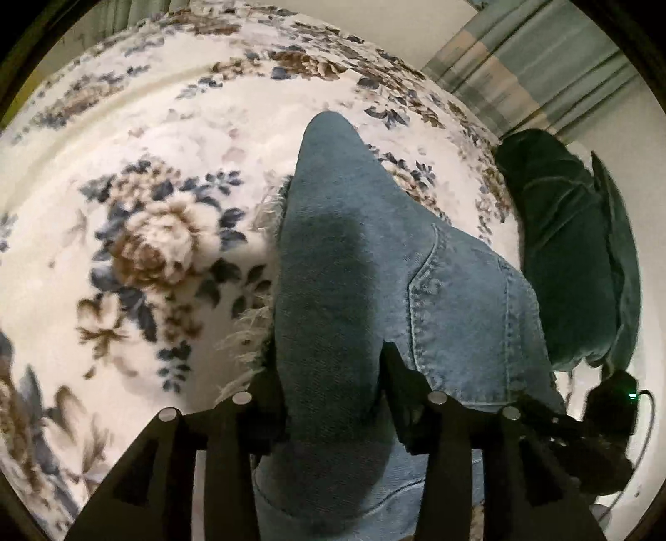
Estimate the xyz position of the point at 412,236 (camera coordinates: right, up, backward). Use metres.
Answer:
(0.048, 0.027, -0.149)

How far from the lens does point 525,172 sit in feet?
1.691

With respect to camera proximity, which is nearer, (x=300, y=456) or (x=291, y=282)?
(x=300, y=456)

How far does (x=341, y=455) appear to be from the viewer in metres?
0.084

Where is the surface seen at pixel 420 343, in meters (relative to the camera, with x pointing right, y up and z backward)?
(0.048, -0.035, -0.134)

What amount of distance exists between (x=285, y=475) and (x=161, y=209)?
0.220m

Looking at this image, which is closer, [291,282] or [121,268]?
[291,282]

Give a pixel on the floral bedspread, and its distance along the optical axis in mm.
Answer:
(146, 187), 178 mm

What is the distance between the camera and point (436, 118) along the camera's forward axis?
529mm

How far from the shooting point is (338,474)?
0.264 feet

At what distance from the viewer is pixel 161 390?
5.60 inches

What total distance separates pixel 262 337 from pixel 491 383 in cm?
18.5

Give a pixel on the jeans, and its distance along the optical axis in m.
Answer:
(354, 271), 0.110 m

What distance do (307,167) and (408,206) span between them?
2.79 inches

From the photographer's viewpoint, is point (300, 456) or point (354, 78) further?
point (354, 78)

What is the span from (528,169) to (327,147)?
694mm

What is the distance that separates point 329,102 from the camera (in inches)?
13.76

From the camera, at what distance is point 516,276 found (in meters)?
0.205

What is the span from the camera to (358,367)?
0.318 feet
